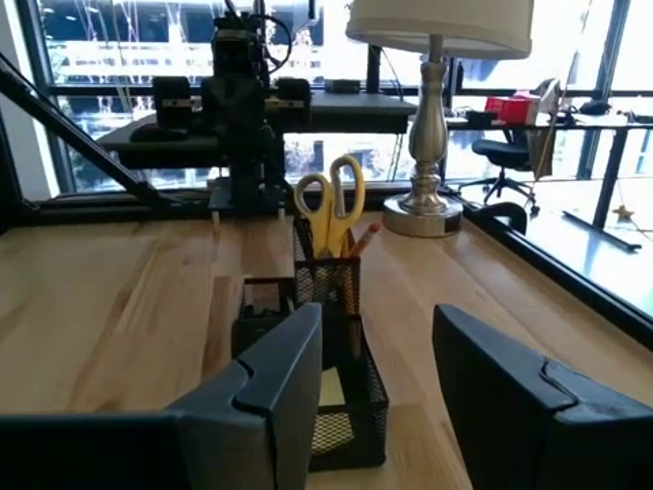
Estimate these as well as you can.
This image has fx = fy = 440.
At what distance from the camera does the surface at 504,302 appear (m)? Roughly 0.479 metres.
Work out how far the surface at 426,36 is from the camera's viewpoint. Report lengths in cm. It's about 61.8 centimetres away.
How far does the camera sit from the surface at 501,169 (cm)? Close to 357.6 centimetres.
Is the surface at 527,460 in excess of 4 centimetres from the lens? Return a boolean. true
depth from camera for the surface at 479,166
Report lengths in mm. The camera is 3587 millimetres from the surface at 479,166.
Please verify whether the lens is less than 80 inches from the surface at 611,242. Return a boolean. false
